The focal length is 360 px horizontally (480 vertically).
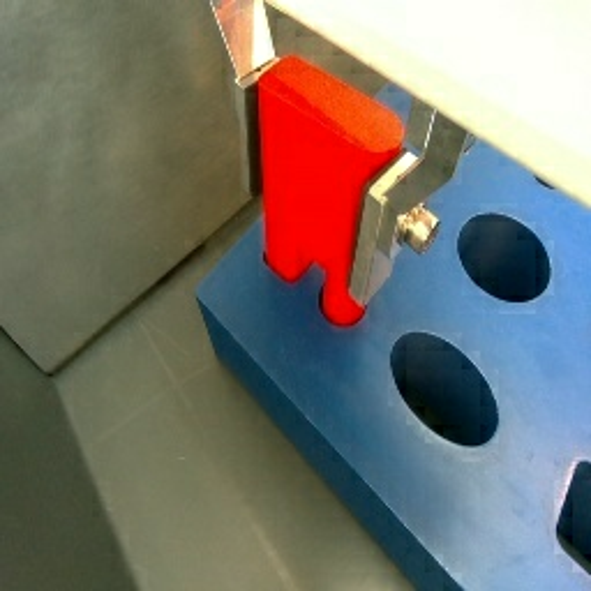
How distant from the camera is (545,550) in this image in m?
0.121

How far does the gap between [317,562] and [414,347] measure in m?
0.087

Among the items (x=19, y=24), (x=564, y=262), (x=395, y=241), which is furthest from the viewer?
(x=19, y=24)

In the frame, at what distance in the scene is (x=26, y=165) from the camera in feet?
0.659

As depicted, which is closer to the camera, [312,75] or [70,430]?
[312,75]

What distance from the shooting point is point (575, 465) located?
135mm

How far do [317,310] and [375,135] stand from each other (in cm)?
7.2

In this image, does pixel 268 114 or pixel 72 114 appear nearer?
pixel 268 114

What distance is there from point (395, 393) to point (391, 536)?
0.139ft

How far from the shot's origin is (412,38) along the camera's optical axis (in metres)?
0.073

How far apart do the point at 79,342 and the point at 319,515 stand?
159 mm

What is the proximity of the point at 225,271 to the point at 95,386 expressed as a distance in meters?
0.098

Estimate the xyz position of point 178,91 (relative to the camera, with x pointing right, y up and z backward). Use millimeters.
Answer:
(-72, 102, -236)

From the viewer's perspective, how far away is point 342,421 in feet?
0.473

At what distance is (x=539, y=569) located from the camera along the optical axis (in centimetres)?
11.8

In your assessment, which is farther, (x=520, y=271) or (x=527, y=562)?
(x=520, y=271)

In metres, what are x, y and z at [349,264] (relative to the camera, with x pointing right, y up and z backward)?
(0.024, 0.010, -0.141)

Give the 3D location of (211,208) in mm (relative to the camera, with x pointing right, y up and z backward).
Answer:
(-53, 46, -250)

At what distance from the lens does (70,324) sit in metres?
0.214

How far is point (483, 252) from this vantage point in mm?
206

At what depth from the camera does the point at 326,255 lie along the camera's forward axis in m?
0.148

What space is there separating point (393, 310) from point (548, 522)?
0.081 m

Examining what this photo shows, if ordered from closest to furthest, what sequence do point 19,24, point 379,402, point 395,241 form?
point 395,241
point 379,402
point 19,24
